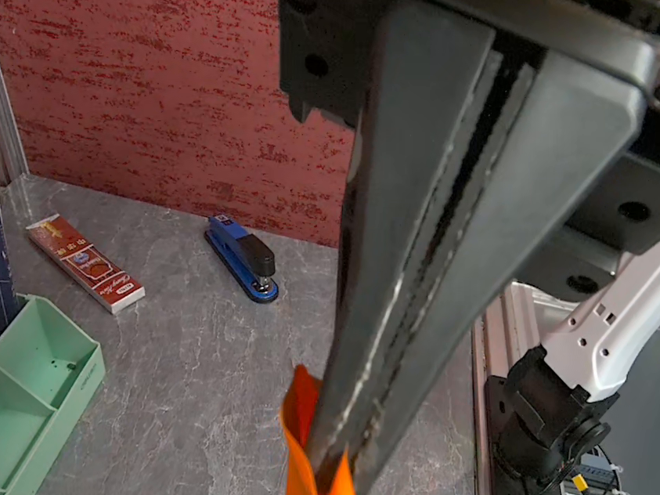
Let me know the depth of the spot at pixel [608, 450]. Use a full sentence.
The depth of the spot at pixel [608, 450] is 59 centimetres.
Estimate, in the real 3D scene, the distance from the spot at pixel [550, 209] to the spot at pixel [182, 145]. Use a full sentence.
The direct distance between the spot at pixel [550, 209] and the spot at pixel [182, 145] works out to 75 centimetres.
how much behind the spot at pixel [6, 382] is the spot at pixel [182, 145]
Use a full sentence.
The extra depth of the spot at pixel [182, 145] over the spot at pixel [6, 382] is 32 centimetres.
Depth-wise, the spot at pixel [654, 8] or the spot at pixel [329, 86]: which comes first? Use a full sentence.
Of the spot at pixel [654, 8] and the spot at pixel [329, 86], the lower depth value goes to the spot at pixel [654, 8].
i need the depth for the spot at pixel [550, 209]
Use a full sentence.
In this image, the depth of the spot at pixel [550, 209] is roughly 9 centimetres.
So how far away from us is the spot at pixel [554, 157] in this picture? Use a full sentence.
The distance from the camera to the spot at pixel [554, 157] is 9 centimetres.
